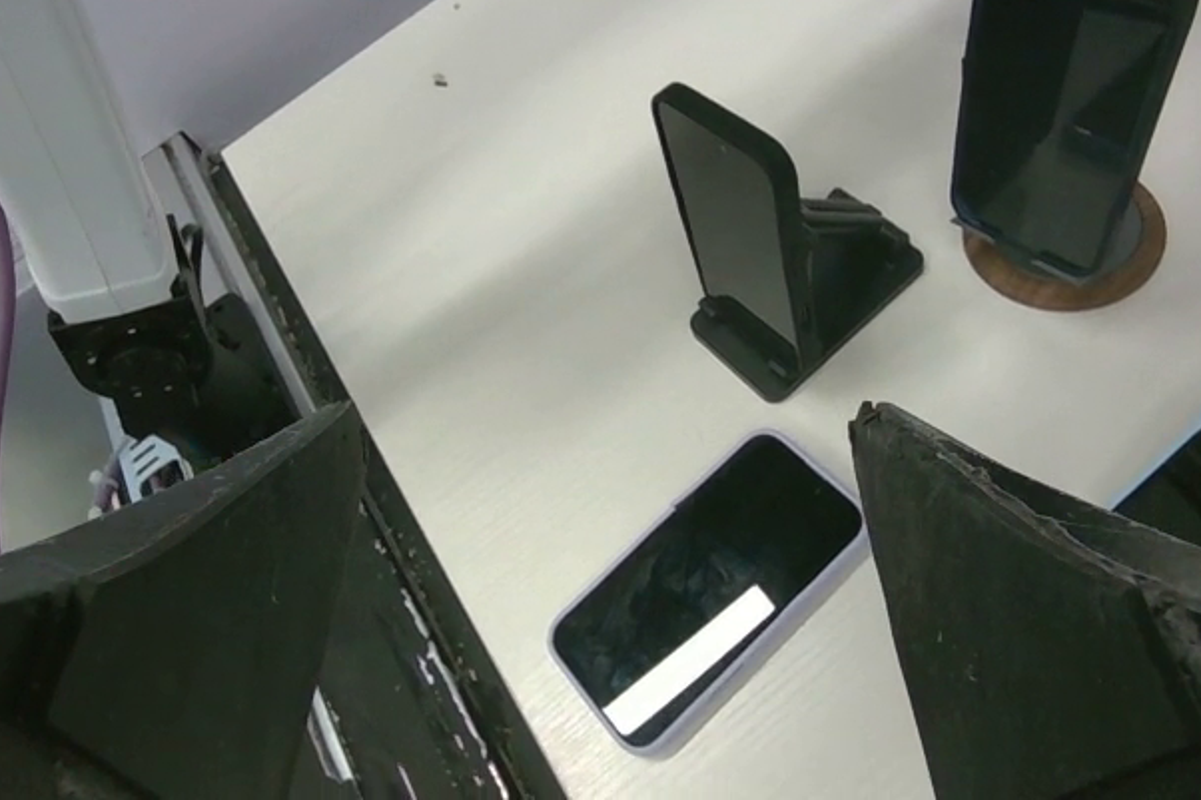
As far as I can tell, the phone near (x=699, y=599) is 391 mm from the camera.
The estimated distance from the round wooden stand near (x=1022, y=286) to the phone near (x=699, y=599) is 221 mm.
The round wooden stand near (x=1022, y=286) appears at a camera distance of 426 mm.
Measured end to end, the phone near (x=699, y=599) is approximately 148 mm.
